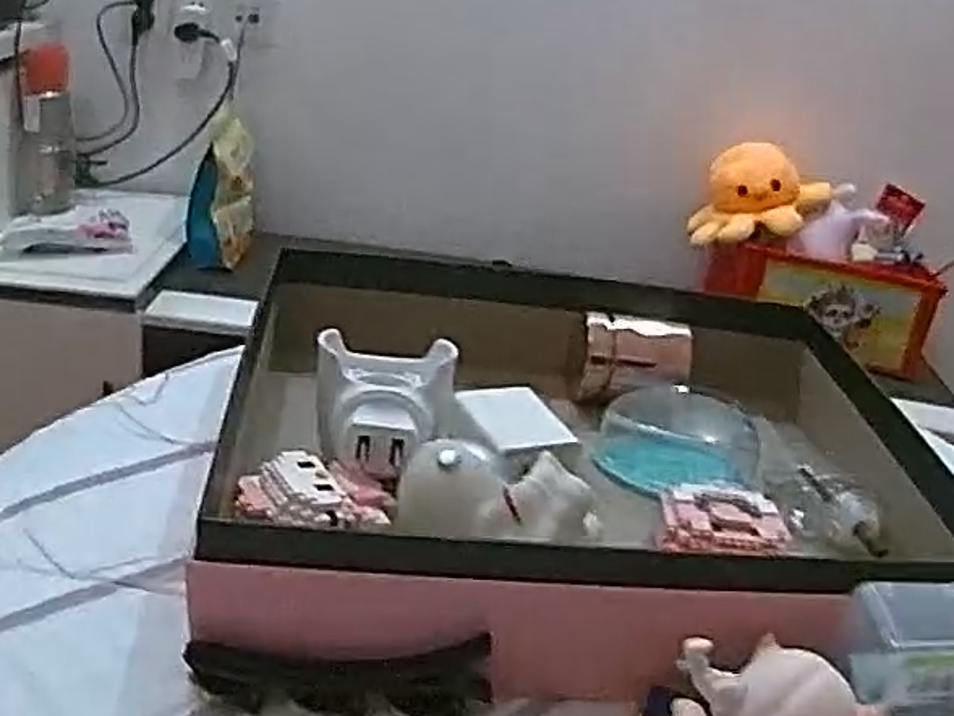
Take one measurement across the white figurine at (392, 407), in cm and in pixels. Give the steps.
Physical span ~ 5.2 cm
Opposite edges: (317, 400), (450, 414)
Span in pixels = sqrt((450 - 317)**2 + (414 - 400)**2) = 134 px
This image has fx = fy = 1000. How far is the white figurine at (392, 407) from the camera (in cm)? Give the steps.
Distance from the camera = focal length * physical span / span in pixels = 1000 * 5.2 / 134 = 38.8 cm
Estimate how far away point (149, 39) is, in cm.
140.8
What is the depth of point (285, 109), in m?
1.48
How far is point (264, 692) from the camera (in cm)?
29.8
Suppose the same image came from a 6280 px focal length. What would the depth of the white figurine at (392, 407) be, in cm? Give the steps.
Distance from the camera = focal length * physical span / span in pixels = 6280 * 5.2 / 134 = 243.7 cm
